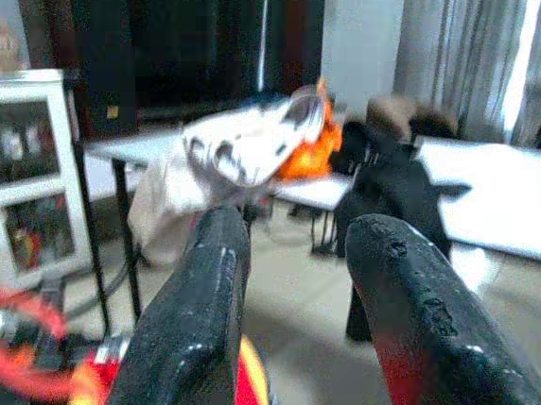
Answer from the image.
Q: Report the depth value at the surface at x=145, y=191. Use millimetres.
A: That's 909 millimetres.
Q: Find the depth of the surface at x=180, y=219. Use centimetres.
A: 81.5 centimetres.
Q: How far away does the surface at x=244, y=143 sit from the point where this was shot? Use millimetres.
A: Its depth is about 759 millimetres.
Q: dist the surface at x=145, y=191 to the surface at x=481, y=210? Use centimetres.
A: approx 71.3 centimetres
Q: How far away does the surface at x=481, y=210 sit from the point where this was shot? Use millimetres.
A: Its depth is about 646 millimetres.
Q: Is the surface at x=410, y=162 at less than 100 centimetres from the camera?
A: yes
